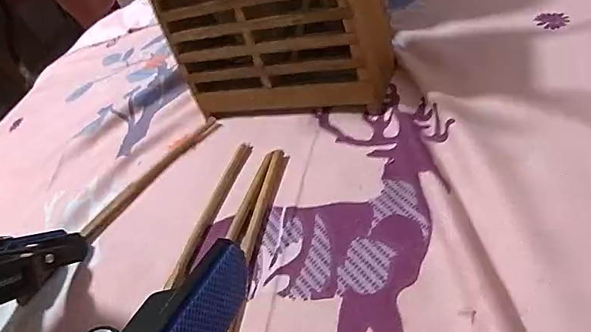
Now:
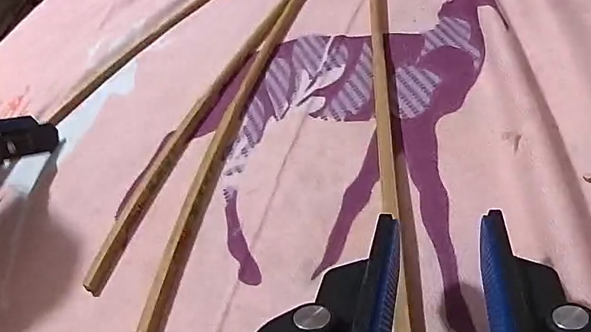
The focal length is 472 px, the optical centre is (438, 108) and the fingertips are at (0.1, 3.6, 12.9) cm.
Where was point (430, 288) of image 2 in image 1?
out of view
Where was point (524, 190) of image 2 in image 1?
out of view
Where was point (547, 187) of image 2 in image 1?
out of view
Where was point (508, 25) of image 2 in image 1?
[450, 187]
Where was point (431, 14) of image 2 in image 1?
[375, 179]
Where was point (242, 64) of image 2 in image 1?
[202, 238]
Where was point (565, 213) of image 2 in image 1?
out of view
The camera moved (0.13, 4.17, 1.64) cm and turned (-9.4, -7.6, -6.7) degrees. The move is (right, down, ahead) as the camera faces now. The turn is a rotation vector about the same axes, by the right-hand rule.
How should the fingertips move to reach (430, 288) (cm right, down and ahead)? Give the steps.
Same point in image 1: out of view, so can't triangulate
Depth ≈ 13.8 cm
Right of the camera ≈ -0.3 cm
Down from the camera ≈ 5.6 cm
From the fingertips = (right, down, depth) - fingertips = (-0.3, 5.6, 13.8) - (0.1, 3.6, 12.9) = (-0.4, 2.0, 0.9) cm
If I closed now, would that point be between the fingertips? no
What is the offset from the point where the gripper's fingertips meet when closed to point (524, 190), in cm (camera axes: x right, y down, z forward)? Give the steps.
Same point in image 1: out of view, so can't triangulate
Depth ≈ 15.4 cm
Right of the camera = (x - centre x) * depth / focal length = (524 - 438) * 15.4 / 472 = 2.8 cm
Down from the camera = (y - centre y) * depth / focal length = (190 - 108) * 15.4 / 472 = 2.7 cm
From the fingertips = (right, down, depth) - fingertips = (2.8, 2.7, 15.4) - (0.1, 3.6, 12.9) = (2.7, -0.9, 2.5) cm
If I closed now, would that point be between the fingertips? no
